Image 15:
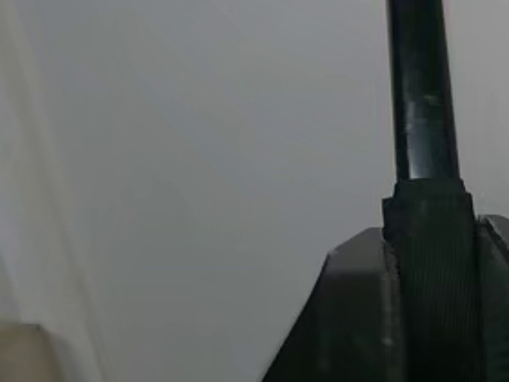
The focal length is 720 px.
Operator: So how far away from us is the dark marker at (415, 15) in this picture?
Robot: 106 mm
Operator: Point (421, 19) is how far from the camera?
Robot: 105 mm
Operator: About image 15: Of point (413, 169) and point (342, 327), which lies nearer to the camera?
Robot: point (342, 327)
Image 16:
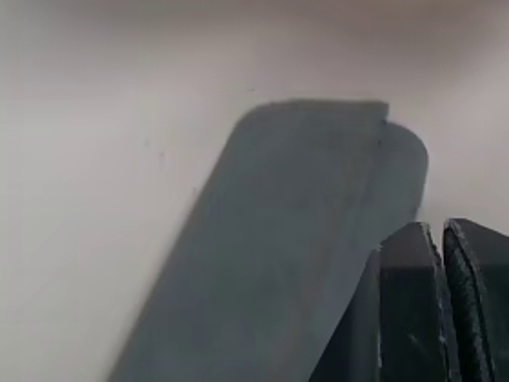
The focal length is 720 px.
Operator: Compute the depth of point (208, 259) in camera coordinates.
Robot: 205 mm
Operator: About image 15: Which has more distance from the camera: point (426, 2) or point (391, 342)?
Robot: point (426, 2)
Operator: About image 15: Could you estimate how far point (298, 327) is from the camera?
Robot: 72 mm
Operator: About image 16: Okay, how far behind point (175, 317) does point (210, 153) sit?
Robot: 58 mm
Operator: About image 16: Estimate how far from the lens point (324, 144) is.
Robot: 229 mm
